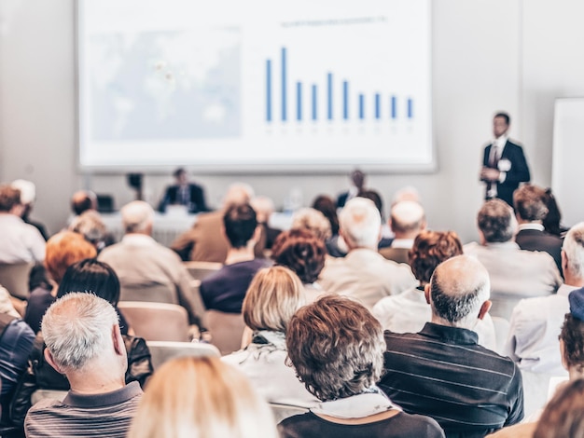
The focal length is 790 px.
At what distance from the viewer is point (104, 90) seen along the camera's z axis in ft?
30.2

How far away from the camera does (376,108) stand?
8312mm

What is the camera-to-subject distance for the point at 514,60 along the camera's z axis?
798 cm

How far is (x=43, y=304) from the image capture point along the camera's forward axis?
3.41 meters

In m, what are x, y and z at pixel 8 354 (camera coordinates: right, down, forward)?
(-1.03, 0.49, 2.88)

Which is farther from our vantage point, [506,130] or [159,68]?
[159,68]

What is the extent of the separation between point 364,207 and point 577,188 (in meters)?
3.81

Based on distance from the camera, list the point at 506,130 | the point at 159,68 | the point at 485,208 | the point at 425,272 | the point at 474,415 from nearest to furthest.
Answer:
the point at 474,415 < the point at 425,272 < the point at 485,208 < the point at 506,130 < the point at 159,68

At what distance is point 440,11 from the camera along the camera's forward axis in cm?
812

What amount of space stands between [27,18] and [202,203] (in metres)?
3.43

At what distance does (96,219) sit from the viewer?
500 centimetres

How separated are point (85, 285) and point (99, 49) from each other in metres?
6.65

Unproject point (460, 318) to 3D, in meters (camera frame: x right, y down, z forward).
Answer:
(0.55, 0.32, 2.57)

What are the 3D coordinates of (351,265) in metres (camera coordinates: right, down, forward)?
(0.31, 0.24, 4.15)

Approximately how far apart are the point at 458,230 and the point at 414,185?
66 centimetres

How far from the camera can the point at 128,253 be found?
479cm

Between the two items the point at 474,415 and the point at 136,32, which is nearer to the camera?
the point at 474,415

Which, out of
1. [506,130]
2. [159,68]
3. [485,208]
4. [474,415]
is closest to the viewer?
[474,415]

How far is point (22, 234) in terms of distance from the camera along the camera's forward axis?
575 centimetres

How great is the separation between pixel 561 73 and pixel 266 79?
3.05 metres

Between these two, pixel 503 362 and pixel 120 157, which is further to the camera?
pixel 120 157

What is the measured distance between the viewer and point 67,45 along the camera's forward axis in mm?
9578

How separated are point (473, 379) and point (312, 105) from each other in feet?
20.8
